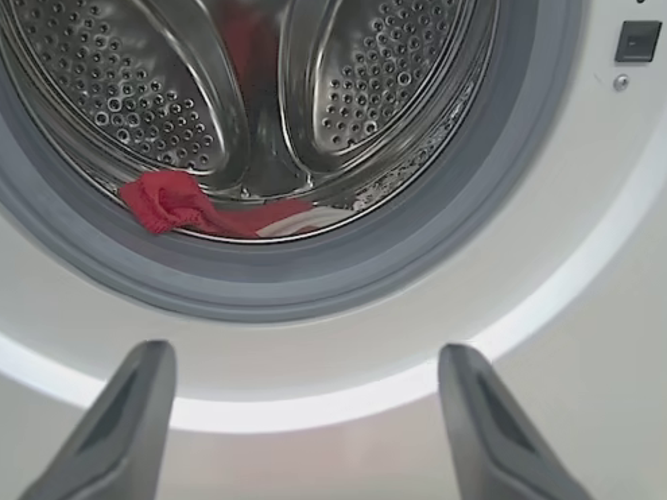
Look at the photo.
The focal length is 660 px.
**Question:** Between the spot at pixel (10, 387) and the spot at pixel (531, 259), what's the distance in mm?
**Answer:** approx. 310 mm

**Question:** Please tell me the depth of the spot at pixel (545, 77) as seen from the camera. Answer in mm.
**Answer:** approx. 340 mm

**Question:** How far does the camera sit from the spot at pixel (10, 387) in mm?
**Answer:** approx. 366 mm

